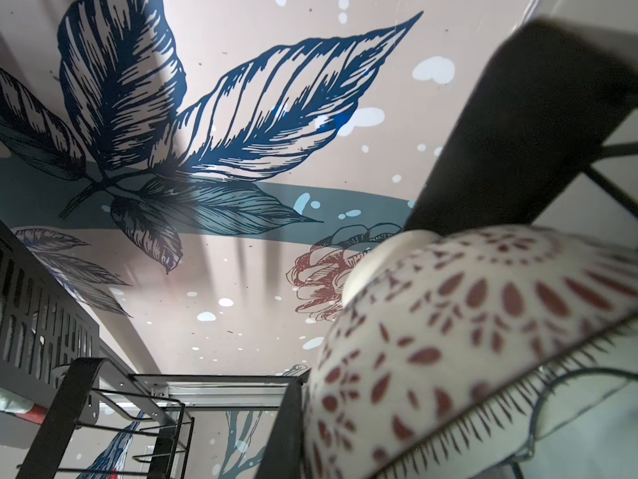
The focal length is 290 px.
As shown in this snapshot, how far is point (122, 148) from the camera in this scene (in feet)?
0.830

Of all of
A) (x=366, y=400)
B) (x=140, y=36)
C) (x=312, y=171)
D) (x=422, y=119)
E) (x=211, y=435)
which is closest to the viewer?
(x=366, y=400)

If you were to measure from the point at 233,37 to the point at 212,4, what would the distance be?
2.0 centimetres

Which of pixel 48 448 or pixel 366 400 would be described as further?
pixel 48 448

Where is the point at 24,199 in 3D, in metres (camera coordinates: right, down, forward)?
(-0.300, -0.039, 0.292)

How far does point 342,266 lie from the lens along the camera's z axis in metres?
0.384

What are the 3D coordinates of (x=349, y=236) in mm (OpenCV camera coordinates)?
(34, -4, 339)

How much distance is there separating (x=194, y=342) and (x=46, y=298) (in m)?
0.304

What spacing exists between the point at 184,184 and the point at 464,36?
257 millimetres

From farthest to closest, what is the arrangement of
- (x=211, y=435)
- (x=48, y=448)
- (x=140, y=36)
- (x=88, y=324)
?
(x=211, y=435) → (x=88, y=324) → (x=140, y=36) → (x=48, y=448)

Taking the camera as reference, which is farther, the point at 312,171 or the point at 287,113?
the point at 312,171

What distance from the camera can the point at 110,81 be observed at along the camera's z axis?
8.28 inches

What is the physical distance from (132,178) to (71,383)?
0.171m

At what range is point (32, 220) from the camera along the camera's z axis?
1.035ft

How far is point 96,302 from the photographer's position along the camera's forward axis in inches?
17.67

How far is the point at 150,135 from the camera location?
0.802ft

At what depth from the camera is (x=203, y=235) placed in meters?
0.341

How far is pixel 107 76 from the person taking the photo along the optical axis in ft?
0.680

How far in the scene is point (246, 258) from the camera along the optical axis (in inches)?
14.77

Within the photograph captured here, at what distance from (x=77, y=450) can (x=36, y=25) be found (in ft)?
2.688

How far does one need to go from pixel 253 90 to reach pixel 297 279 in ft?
0.811

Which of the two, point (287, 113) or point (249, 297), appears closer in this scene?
point (287, 113)

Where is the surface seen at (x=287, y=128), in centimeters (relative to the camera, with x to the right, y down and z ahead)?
(-2.7, -8.7, 24.2)
